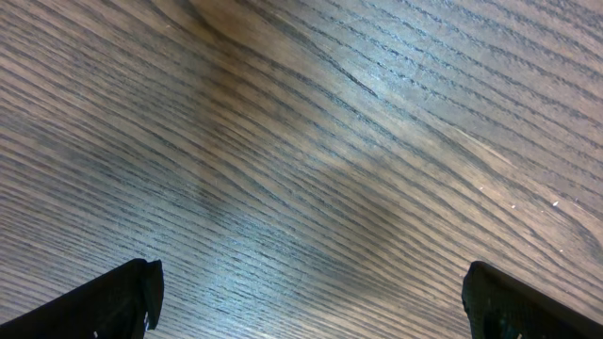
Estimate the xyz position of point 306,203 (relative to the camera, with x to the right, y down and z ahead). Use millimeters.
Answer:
(1, 14, 127)

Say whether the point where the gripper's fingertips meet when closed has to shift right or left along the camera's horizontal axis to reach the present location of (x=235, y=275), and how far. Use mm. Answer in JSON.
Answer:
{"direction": "left", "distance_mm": 29}

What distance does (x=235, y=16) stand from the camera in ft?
0.34

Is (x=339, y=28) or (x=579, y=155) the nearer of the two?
(x=339, y=28)

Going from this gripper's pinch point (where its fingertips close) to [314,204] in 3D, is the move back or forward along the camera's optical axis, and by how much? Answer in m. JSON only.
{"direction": "forward", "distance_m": 0.032}

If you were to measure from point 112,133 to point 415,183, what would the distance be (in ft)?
0.39

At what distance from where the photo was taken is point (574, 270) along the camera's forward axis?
148 millimetres

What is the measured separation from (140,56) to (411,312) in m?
0.16

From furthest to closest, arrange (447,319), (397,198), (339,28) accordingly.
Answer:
1. (447,319)
2. (397,198)
3. (339,28)

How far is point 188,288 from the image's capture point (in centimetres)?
13.5

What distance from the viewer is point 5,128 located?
10.9 cm

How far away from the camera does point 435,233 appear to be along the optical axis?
0.446 ft

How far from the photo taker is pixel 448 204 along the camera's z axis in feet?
0.43

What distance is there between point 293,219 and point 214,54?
0.07m

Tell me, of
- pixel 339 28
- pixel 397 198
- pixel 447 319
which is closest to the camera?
pixel 339 28

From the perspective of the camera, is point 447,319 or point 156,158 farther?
point 447,319

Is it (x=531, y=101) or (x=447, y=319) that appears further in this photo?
(x=447, y=319)

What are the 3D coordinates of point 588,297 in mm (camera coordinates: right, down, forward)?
(145, 64, 154)

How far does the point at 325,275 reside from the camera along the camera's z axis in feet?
0.45

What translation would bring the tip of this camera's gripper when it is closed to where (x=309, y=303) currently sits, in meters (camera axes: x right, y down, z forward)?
(0.004, 0.028, 0.047)

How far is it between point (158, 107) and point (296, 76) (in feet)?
0.17

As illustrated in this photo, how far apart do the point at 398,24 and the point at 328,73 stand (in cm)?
3.0

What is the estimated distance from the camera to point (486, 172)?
0.13 m

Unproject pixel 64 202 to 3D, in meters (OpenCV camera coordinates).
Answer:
(-0.094, 0.013, 0.119)

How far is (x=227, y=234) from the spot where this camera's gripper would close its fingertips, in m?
0.05

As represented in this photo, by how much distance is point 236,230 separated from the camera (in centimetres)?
12.8
